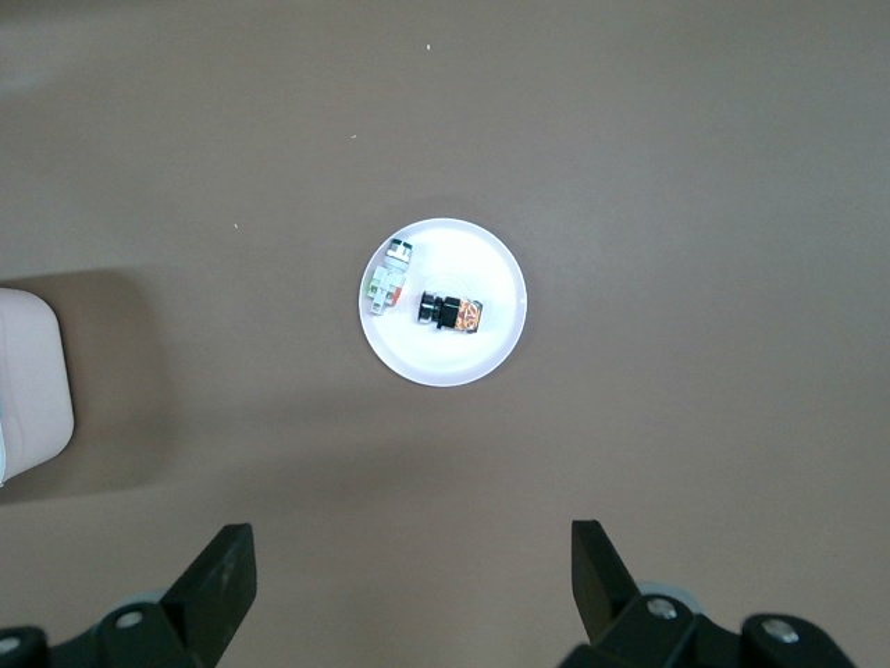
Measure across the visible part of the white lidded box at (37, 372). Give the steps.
Physical size ≈ 18.3 cm
Edge pixels: (37, 297), (37, 465)
Apparent size = 465 - 297 = 168 px
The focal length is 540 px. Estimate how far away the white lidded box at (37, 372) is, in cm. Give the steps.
Distance = focal length · physical size / apparent size = 540 · 18.3 / 168 = 58.8 cm
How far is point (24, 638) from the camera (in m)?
0.10
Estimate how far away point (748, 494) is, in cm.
61.5
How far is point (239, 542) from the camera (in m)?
0.14
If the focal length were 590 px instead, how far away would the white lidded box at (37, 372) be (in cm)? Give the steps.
Distance = focal length · physical size / apparent size = 590 · 18.3 / 168 = 64.3 cm
